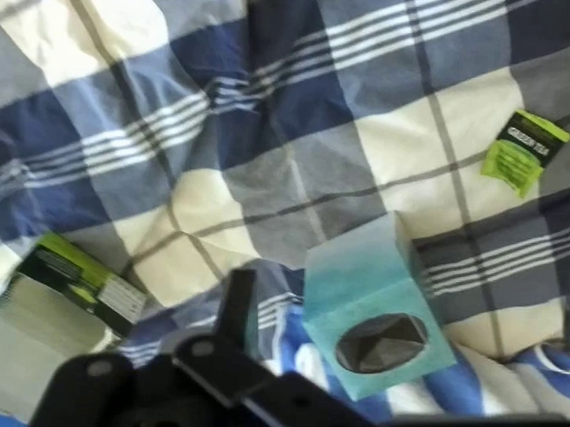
Let me know the depth of the spot at <543, 84>.
53.7 cm
How far into the scene is the spot at <439, 71>, counting from the camera?
52.9 cm
the spot at <94, 411> further from lens than the spot at <397, 306>
Return a boolean.
false
Can you tell how far the spot at <557, 194> is from the camera?
59.5 cm
How far is the spot at <6, 7> from me, looking through this camera?
52.7 cm
Range to the spot at <64, 393>?
10.1 cm
Measure the straight-line distance from the spot at <64, 393> to the spot at <397, 306>.
43.6 cm
I'm wondering how far the spot at <543, 84> is from the spot at <6, 7>.
49.6 cm
